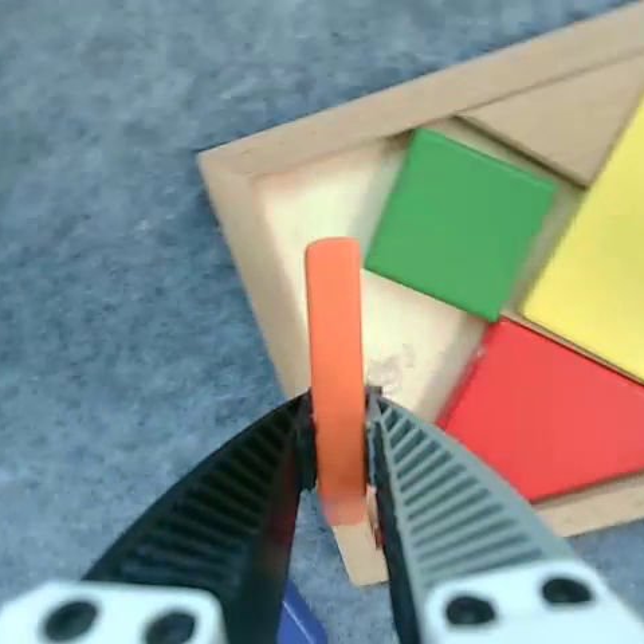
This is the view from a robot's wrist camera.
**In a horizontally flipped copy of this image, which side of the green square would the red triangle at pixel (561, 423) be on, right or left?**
left

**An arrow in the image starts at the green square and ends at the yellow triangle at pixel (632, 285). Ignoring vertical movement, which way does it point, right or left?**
right

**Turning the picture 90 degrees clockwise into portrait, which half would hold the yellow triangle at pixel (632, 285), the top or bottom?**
bottom

